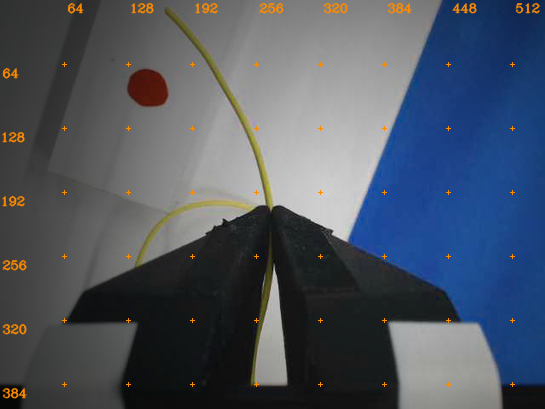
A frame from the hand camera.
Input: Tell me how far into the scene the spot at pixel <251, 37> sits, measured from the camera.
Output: 24.7 centimetres
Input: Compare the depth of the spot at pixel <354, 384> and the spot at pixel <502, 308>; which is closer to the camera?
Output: the spot at pixel <354, 384>
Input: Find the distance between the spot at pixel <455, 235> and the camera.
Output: 29.2 centimetres
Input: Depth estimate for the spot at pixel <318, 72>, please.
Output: 25.7 centimetres
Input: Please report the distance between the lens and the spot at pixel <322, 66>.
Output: 25.7 centimetres
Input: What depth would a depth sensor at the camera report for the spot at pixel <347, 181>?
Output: 27.4 centimetres
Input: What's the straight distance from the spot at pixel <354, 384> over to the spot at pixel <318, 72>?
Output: 21.1 centimetres
